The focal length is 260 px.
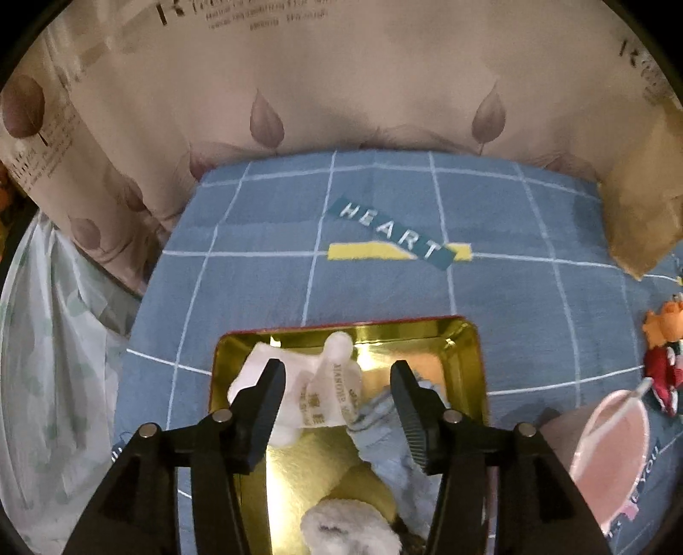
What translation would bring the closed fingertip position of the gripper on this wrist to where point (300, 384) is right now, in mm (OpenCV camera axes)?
(-21, 17, 12)

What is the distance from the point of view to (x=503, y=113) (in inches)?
8.65

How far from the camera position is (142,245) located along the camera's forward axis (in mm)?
458

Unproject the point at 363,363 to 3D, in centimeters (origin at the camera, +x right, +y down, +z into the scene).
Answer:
(2.0, 5.2, 19.3)

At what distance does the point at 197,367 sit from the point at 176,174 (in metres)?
0.327

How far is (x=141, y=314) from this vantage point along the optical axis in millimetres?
236

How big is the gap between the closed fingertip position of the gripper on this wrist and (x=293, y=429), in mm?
63

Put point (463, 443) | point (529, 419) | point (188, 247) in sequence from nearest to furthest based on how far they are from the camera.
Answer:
point (463, 443)
point (529, 419)
point (188, 247)

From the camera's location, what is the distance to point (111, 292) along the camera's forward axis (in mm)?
453

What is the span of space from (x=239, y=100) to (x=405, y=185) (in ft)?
0.766

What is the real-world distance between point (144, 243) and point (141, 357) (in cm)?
38.0

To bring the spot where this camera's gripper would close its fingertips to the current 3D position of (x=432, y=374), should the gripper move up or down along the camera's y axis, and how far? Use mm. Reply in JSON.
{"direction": "down", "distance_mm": 25}

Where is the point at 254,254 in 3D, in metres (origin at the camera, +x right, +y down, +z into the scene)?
(-0.085, -0.041, 0.259)

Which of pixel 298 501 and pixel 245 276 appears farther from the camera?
pixel 245 276

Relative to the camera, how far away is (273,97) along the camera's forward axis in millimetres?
243

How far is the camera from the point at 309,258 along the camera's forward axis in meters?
0.248

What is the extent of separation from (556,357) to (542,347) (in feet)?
0.061

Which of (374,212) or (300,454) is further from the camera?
(374,212)

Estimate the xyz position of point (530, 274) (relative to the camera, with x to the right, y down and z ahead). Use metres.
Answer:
(0.187, -0.019, 0.203)

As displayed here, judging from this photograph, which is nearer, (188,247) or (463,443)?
(463,443)

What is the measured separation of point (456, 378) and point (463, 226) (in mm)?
152

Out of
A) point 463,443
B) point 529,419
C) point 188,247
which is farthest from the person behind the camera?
point 188,247

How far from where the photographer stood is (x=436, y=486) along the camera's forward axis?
0.112m

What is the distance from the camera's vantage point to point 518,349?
177 millimetres

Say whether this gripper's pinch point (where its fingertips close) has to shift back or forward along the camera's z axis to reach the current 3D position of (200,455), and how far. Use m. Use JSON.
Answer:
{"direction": "back", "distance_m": 0.075}

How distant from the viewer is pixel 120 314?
489mm

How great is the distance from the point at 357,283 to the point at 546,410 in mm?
203
